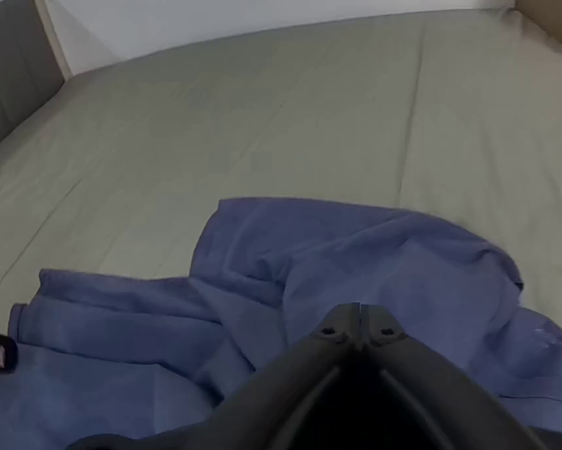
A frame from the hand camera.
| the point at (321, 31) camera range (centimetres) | 85 |
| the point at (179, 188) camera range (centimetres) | 49 |
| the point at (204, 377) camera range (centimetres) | 28 |
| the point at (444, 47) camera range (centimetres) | 64 |
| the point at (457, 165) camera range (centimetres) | 39 |
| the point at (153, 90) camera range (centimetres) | 79 |
